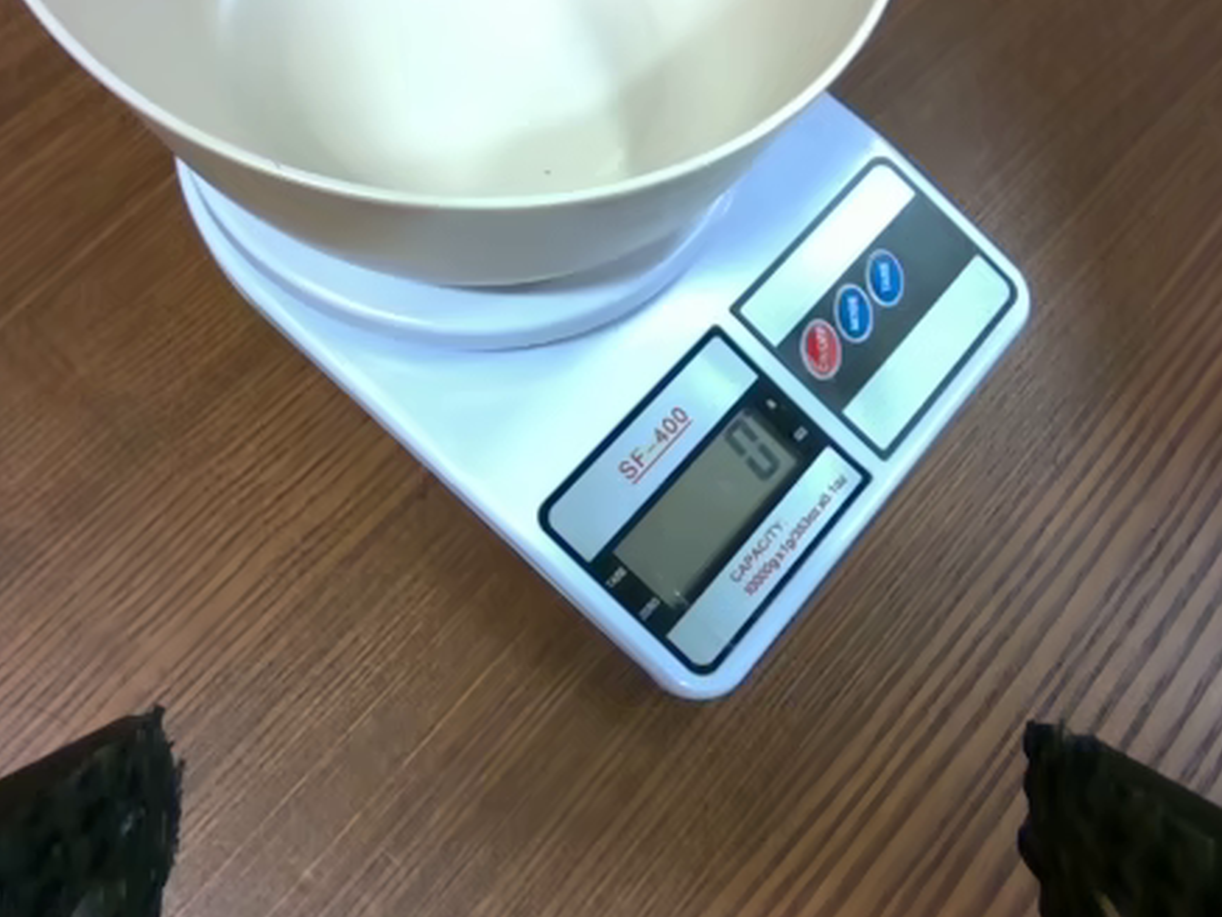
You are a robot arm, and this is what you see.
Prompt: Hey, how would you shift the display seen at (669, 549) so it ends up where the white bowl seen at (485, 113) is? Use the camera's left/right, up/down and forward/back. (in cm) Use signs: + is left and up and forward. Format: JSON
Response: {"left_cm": 4.4, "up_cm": 10.4, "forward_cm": 0.1}

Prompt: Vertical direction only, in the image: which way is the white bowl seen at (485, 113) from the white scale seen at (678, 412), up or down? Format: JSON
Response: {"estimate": "up"}

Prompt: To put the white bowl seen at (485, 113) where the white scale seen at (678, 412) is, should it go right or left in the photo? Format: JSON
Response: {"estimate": "right"}

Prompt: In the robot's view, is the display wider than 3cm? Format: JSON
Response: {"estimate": false}

